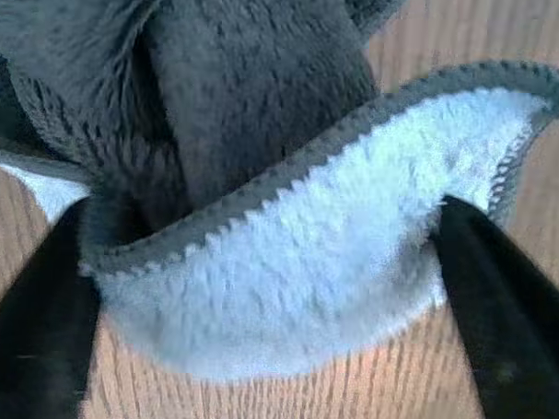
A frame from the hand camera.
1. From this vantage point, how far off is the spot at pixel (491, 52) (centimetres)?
About 19 cm
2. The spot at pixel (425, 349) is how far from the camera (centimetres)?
About 25 cm
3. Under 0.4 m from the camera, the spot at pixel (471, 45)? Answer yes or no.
Yes
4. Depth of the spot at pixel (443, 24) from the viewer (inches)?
About 7 in
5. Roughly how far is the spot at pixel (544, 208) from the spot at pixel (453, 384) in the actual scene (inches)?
About 4 in
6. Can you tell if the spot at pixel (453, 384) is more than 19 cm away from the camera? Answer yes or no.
Yes
